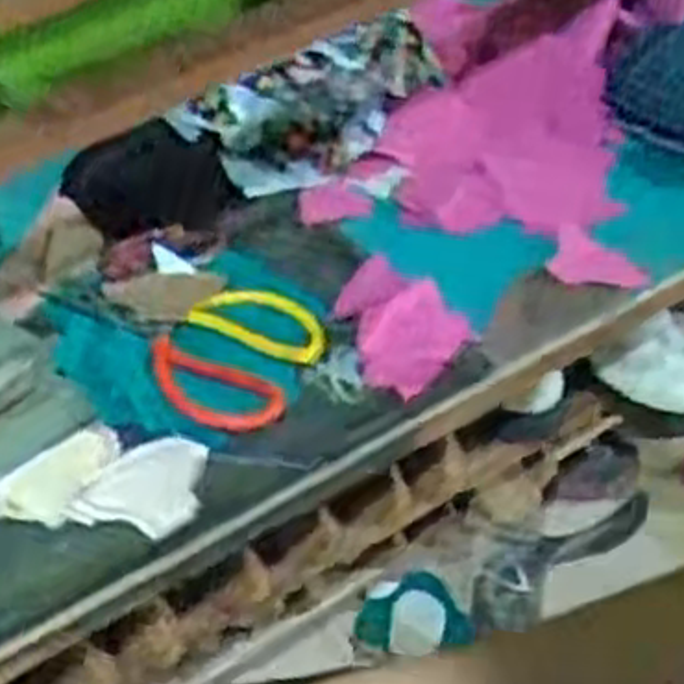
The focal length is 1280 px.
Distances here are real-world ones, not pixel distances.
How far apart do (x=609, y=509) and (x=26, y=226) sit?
818 mm

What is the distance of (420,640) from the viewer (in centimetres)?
141.6

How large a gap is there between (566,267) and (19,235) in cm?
42.4

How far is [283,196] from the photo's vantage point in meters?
1.033

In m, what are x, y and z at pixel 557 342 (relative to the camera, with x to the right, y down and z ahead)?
(0.154, 0.001, 0.937)

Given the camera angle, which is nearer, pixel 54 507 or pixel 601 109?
pixel 54 507

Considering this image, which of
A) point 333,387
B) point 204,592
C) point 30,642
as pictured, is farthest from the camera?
point 204,592

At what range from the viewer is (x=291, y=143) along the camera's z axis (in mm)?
1057

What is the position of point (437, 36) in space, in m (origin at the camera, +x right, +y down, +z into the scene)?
(0.079, -0.256, 1.079)

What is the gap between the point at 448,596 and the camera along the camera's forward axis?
1.449 meters

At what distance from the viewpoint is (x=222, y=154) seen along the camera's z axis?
1.068 metres

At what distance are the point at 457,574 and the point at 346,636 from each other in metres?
0.159

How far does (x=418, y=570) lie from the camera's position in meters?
1.465

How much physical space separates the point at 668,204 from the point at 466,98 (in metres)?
0.184

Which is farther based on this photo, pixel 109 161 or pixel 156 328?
pixel 109 161

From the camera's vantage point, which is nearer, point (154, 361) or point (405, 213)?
point (154, 361)

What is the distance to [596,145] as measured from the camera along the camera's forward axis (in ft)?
3.487

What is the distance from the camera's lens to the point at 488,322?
926 millimetres

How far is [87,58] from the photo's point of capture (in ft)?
3.347

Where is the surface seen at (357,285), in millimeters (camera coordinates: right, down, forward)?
(11, -41, 939)

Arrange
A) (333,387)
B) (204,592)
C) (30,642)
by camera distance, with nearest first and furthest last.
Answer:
(30,642), (333,387), (204,592)

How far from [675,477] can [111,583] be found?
89.9 centimetres

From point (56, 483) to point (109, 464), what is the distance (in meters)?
0.037
